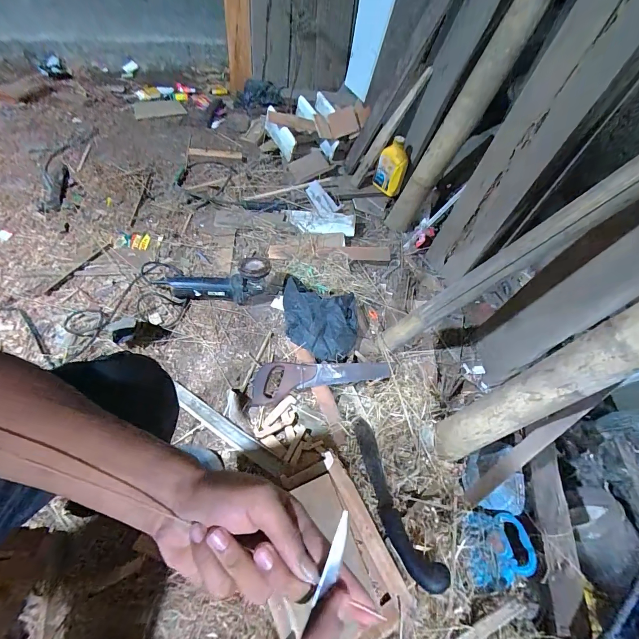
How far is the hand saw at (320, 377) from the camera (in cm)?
85.9
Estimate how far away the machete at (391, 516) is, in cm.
68.0
